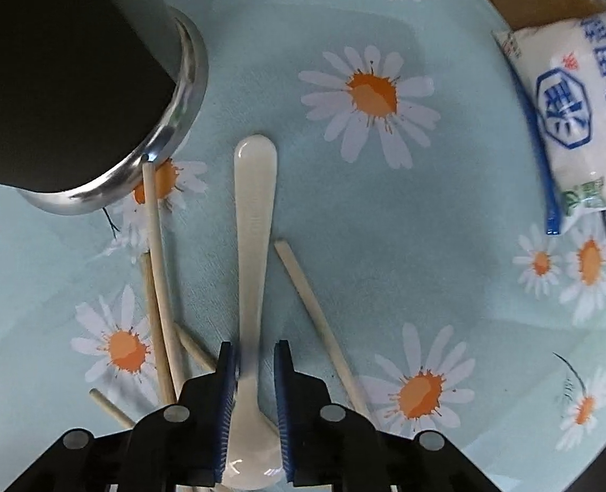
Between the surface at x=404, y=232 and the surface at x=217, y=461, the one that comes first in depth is the surface at x=217, y=461.
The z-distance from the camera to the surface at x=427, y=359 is 5.2 inches.
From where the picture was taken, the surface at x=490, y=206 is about 5.3 inches away.
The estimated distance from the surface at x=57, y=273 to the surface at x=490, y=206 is 8.0 inches.
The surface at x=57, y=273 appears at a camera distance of 4.7 inches.
